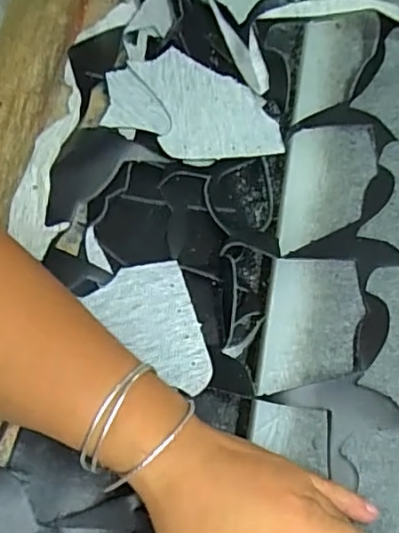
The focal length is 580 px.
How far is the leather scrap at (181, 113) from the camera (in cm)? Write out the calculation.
Endpoints: (106, 74), (282, 153)
Real size ≈ 16.2 cm
Size in pixels = √((282 - 106)² + (153 - 74)²) = 193 px
Distance from the camera = focal length · real size / size in pixels = 580 · 16.2 / 193 = 48.7 cm
